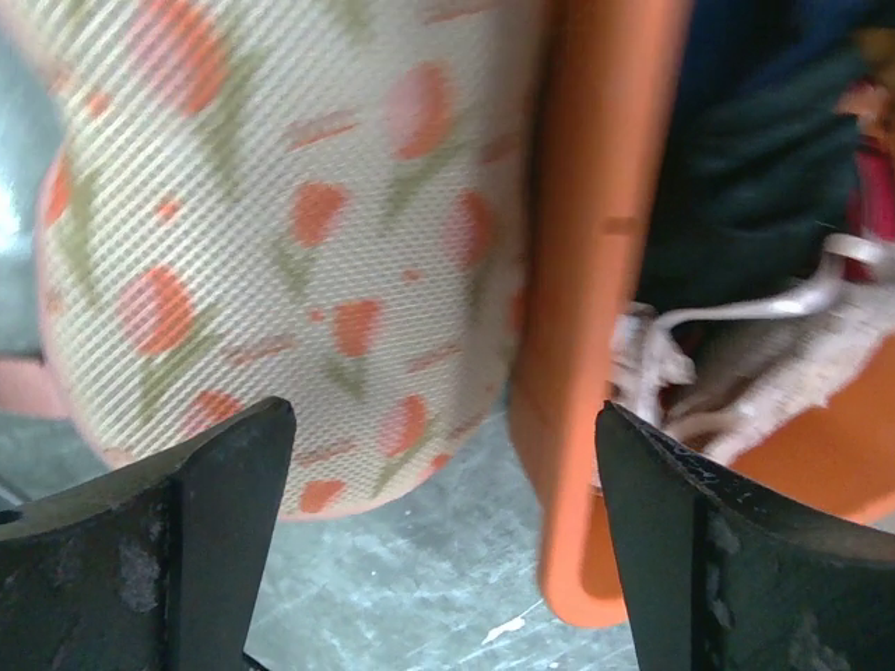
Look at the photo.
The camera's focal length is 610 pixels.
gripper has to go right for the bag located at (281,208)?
nope
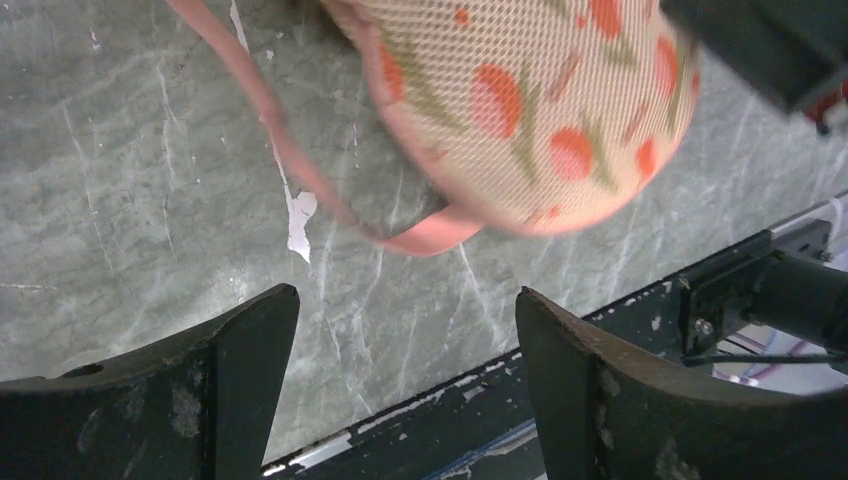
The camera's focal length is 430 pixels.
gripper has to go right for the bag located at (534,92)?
yep
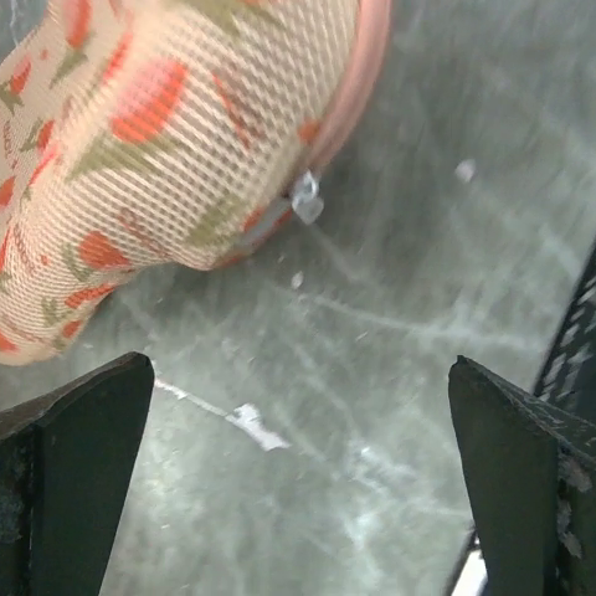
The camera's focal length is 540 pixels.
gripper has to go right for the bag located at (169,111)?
nope
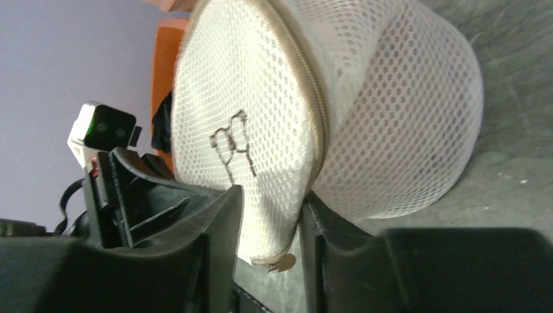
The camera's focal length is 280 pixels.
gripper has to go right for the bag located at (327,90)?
yep
